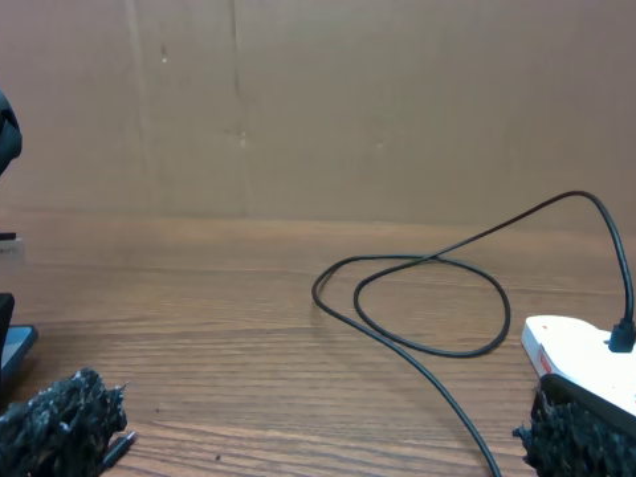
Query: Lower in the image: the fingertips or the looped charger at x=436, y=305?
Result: In the image, the fingertips appear lower than the looped charger at x=436, y=305.
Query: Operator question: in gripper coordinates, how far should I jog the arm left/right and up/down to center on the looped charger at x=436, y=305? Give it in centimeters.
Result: Move the gripper 11.2 cm to the right and 17.7 cm down.
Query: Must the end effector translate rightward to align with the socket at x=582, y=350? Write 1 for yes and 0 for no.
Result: 1
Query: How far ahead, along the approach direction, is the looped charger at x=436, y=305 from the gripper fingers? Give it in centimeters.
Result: Roughly 30.3 cm.
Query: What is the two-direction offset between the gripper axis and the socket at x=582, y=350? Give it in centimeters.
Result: The alignment correction needed for the socket at x=582, y=350 in gripper coordinates is 19.8 cm to the right and 14.7 cm down.
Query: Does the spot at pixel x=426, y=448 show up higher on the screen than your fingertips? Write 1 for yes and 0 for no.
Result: 0.
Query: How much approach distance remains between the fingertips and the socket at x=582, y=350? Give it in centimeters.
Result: Looks like 19.5 cm.
